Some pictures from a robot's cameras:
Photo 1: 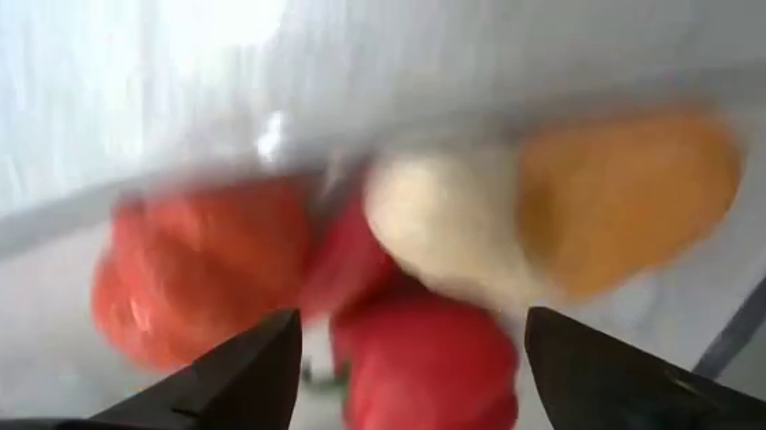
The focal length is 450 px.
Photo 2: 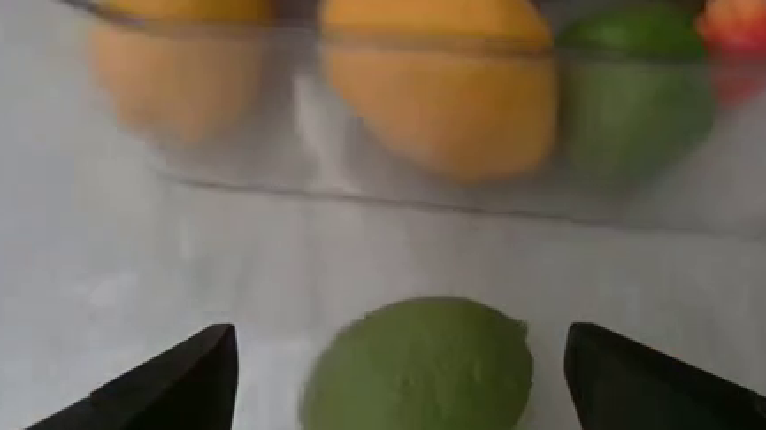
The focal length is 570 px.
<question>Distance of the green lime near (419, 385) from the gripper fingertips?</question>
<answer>0.027 m</answer>
